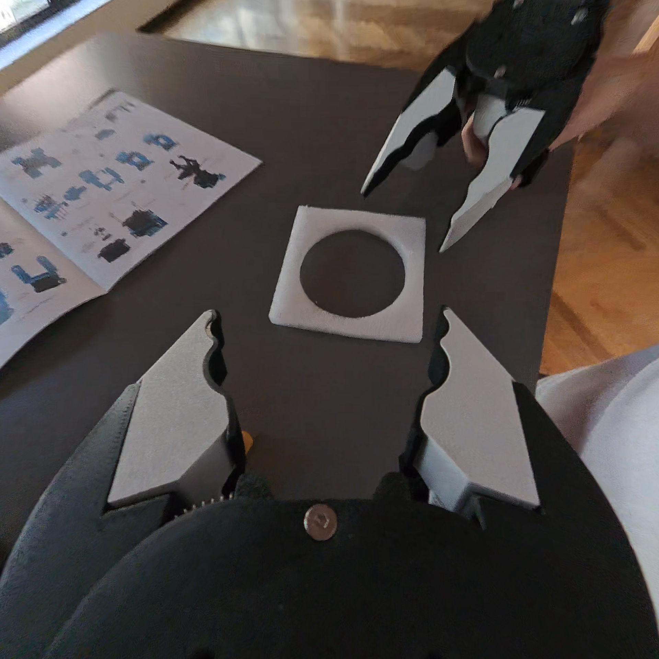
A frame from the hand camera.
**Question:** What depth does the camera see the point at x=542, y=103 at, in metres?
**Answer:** Roughly 0.178 metres

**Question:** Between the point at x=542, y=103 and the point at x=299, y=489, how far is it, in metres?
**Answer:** Roughly 0.294 metres

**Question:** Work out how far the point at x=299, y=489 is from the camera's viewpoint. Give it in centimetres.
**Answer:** Roughly 17.8 centimetres

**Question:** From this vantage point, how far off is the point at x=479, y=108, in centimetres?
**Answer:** Roughly 21.4 centimetres

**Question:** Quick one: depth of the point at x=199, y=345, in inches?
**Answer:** Roughly 4.0 inches

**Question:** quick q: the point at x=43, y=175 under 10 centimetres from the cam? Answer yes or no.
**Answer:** No

